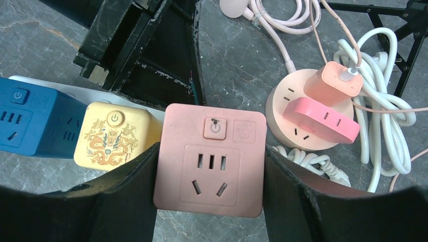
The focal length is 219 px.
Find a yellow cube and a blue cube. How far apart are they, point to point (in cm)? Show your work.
Yellow cube: at (113, 136), depth ≈ 17.9 cm
Blue cube: at (35, 123), depth ≈ 17.8 cm
Offset in the image plane ≈ 6.5 cm
Depth offset = 17.9 - 17.8 = 0.1 cm
Straight-line distance = √(offset in the image plane² + depth offset²) = √(6.5² + 0.1²) = 6.5 cm
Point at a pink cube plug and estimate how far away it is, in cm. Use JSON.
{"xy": [209, 158], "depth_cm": 11.7}
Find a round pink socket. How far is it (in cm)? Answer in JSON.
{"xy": [280, 108], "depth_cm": 25.6}
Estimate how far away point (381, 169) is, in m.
0.264
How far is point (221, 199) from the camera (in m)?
0.114
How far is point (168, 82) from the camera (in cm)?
14.9
